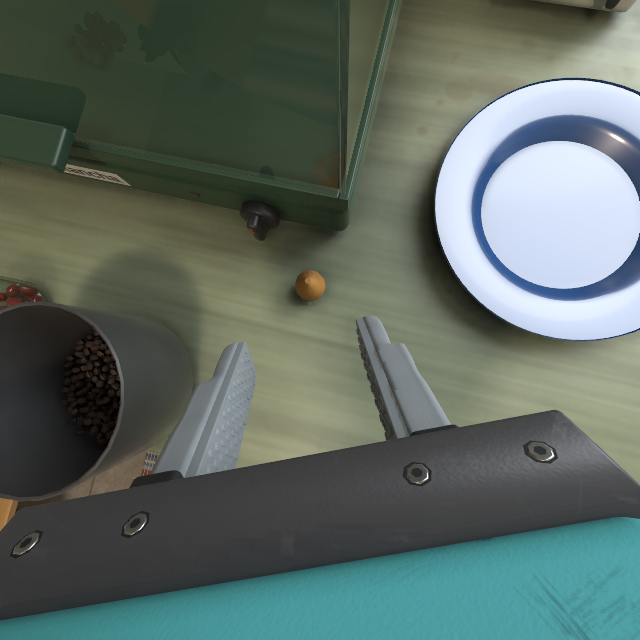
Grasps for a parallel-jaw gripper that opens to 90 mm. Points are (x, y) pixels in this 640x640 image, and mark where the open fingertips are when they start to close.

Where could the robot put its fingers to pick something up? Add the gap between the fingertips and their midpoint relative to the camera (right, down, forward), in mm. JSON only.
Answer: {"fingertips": [[284, 300], [336, 273]], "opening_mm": 42, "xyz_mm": [-7, -24, 234]}

